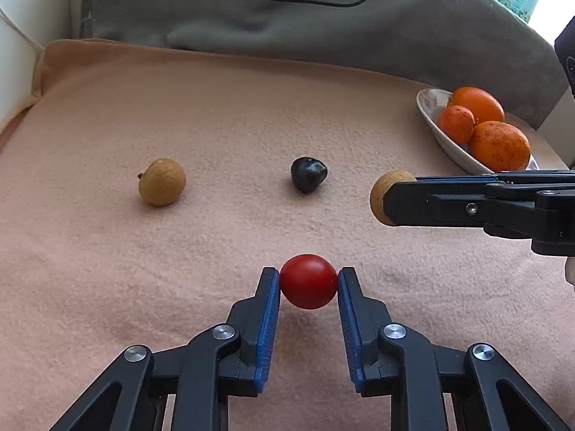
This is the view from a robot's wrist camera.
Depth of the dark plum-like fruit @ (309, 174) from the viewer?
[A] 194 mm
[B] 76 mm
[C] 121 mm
A
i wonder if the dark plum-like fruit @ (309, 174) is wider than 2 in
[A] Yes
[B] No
B
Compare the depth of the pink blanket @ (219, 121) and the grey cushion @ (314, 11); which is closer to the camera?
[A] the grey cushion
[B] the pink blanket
B
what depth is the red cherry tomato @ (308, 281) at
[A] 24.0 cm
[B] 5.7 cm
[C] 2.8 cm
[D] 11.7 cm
D
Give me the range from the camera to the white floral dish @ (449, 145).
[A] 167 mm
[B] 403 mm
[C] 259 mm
C
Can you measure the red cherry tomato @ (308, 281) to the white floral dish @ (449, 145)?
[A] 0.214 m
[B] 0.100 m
A
